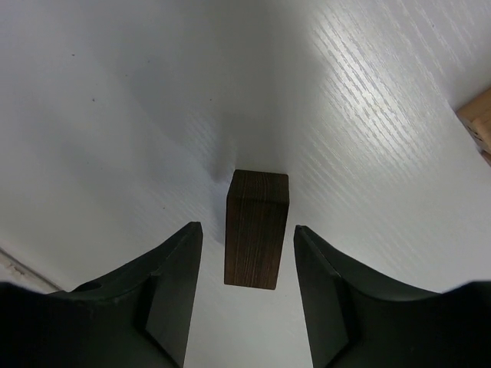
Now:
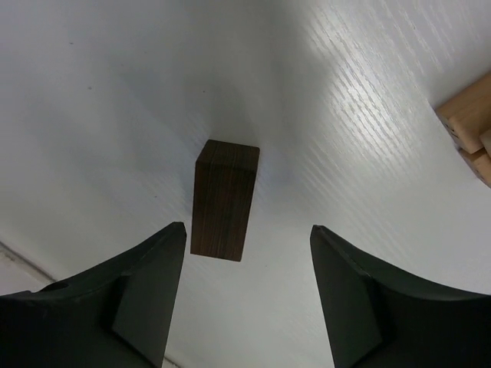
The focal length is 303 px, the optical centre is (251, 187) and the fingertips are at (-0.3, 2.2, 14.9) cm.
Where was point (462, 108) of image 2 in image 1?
[487, 110]
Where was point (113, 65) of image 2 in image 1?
[115, 76]
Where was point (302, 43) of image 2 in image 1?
[312, 46]
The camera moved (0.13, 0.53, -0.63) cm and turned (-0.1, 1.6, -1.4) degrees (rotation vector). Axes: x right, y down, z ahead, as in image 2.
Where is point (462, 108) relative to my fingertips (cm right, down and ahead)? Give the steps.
Same point in image 1: (487, 110)
Lens distortion: small
Corrected for the turn = (487, 110) rotated by (0.1, -1.6, 1.4) degrees = (476, 117)
Shift in x = 476 - 462 = 14 px
Pixels from centre = 476 - 251 = 225 px
Depth = (focal length × move right - pixels from centre × move ahead) / shift = (303 × 0.13 - 225 × (-0.63)) / 14 = (39.39 - (-141.75)) / 14 = 181.14 / 14 = 12.9 cm
Right of the camera ≈ 9.2 cm
Down from the camera ≈ -3.4 cm
Offset = (right, down, depth) - fingertips = (9.2, -3.4, 12.9) - (-0.3, 2.2, 14.9) = (9.5, -5.6, -2.0) cm
Is that point where the fingertips would close? no
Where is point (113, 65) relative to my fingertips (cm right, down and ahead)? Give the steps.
Same point in image 1: (115, 76)
Lens distortion: small
Corrected for the turn = (115, 76) rotated by (0.1, -1.6, 1.4) degrees = (107, 71)
Shift in x = 107 - 113 = -6 px, too small to triangulate
Estimated depth ≈ 14.9 cm
Right of the camera ≈ -6.9 cm
Down from the camera ≈ -6.1 cm
Offset = (right, down, depth) - fingertips = (-6.9, -6.1, 14.9) - (-0.3, 2.2, 14.9) = (-6.6, -8.3, 0.0) cm
Is that point where the fingertips would close? no
